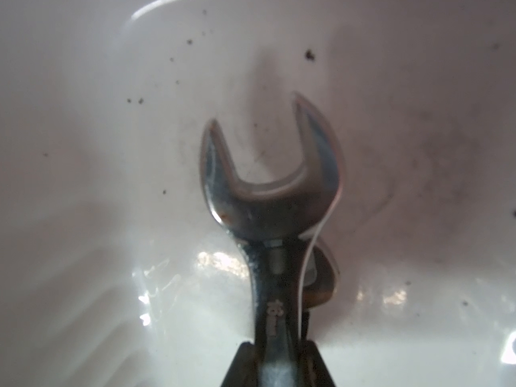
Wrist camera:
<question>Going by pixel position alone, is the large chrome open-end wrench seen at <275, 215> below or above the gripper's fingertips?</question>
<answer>above</answer>
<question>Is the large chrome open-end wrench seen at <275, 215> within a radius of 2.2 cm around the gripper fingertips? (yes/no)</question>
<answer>no</answer>
